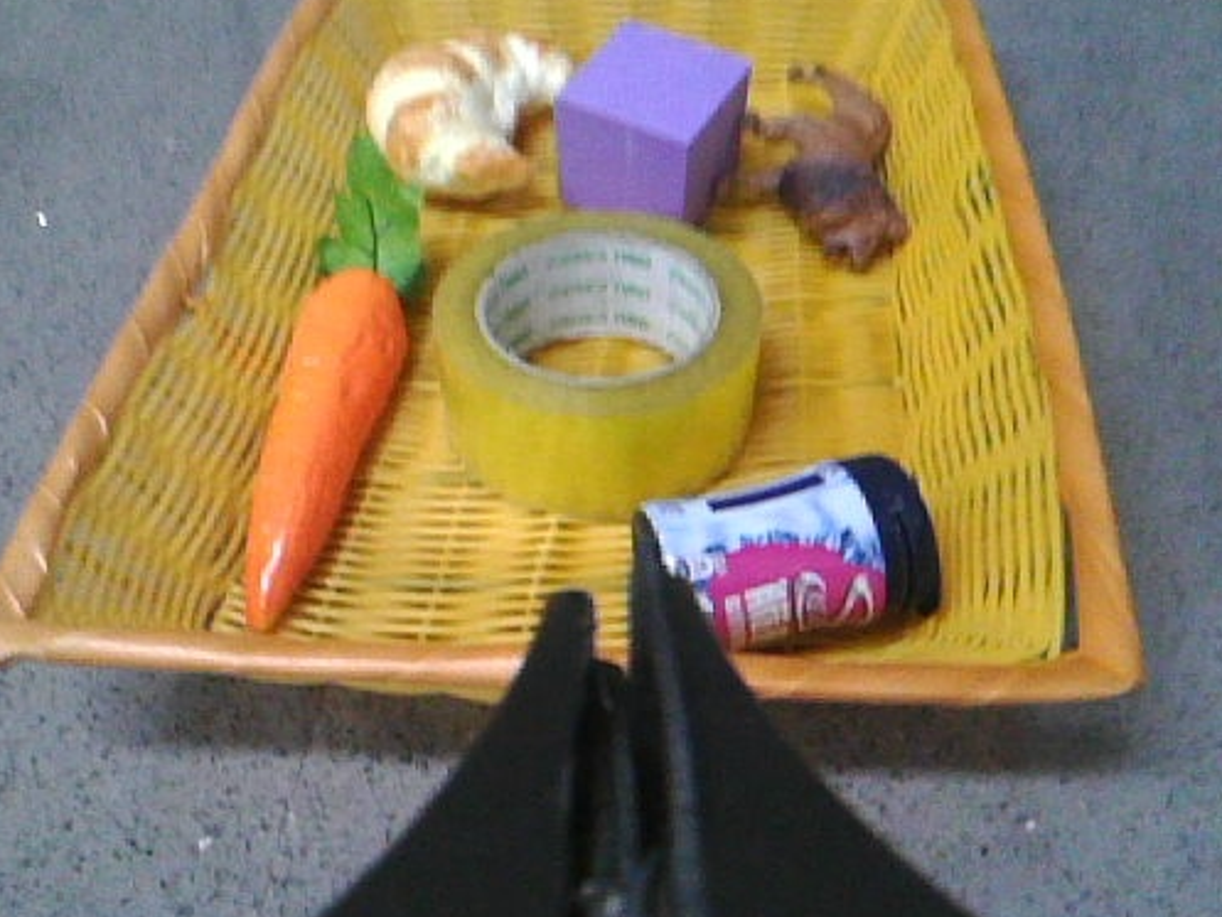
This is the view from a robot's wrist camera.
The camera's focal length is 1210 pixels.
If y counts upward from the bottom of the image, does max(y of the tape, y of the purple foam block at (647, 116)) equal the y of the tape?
no
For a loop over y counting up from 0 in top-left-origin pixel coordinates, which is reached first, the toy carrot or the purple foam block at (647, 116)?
the purple foam block
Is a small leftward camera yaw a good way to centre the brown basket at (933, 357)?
no
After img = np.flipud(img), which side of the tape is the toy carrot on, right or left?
left
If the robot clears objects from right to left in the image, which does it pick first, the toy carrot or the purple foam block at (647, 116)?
the purple foam block
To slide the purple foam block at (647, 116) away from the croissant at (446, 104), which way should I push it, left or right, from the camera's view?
right
